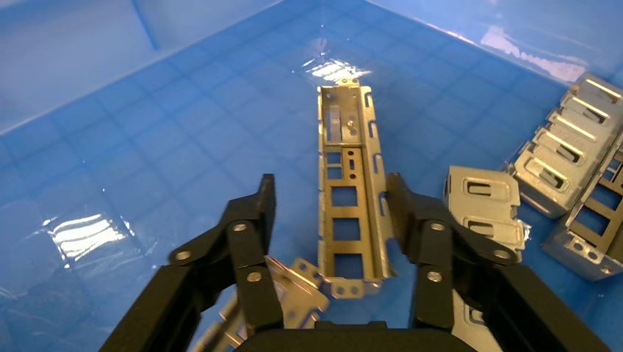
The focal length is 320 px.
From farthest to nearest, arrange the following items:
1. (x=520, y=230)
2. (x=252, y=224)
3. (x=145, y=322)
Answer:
(x=520, y=230)
(x=252, y=224)
(x=145, y=322)

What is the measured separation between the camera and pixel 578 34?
0.703 feet

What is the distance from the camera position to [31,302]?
0.538 feet

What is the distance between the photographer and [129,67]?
25.9 cm

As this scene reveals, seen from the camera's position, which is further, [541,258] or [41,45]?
[41,45]

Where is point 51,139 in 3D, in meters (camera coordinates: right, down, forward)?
(-0.186, -0.029, 0.226)

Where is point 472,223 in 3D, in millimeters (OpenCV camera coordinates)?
(82, 22, 162)

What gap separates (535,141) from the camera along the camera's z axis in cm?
18.8

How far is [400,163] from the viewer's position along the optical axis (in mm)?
204

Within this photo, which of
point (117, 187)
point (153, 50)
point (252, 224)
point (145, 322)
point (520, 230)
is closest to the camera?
point (145, 322)

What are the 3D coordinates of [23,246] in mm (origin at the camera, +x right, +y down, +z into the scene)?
(-165, 38, 181)

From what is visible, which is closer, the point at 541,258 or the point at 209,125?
the point at 541,258

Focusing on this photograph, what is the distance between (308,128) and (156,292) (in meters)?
0.154

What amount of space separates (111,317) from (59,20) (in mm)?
197

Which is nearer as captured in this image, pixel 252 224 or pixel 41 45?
pixel 252 224

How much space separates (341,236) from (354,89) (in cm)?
10.1

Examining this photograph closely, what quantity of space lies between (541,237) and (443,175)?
6.0 cm

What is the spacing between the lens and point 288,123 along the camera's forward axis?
226mm

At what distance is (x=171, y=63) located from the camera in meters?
0.267

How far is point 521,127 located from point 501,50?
0.079 metres

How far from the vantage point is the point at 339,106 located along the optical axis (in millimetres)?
223

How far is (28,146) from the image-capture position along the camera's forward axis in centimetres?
22.3

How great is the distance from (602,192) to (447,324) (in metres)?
0.165
